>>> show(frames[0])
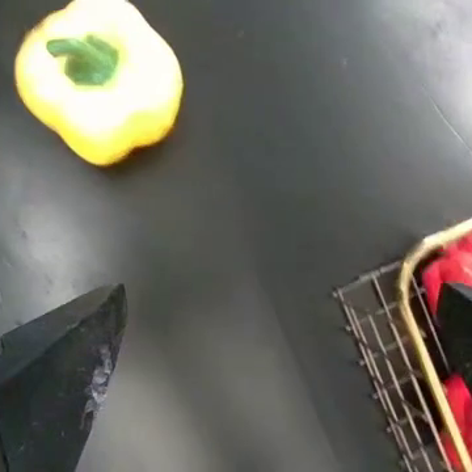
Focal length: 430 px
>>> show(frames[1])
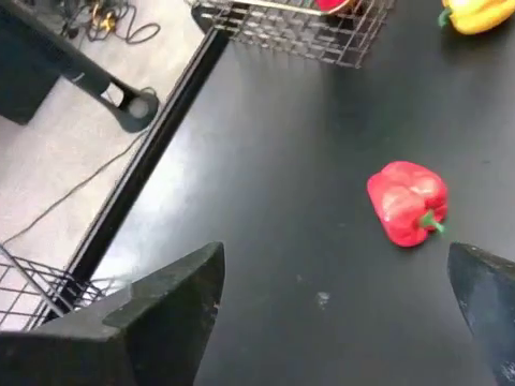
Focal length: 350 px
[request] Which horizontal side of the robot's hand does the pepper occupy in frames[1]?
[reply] right
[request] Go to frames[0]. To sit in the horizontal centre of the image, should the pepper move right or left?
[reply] right
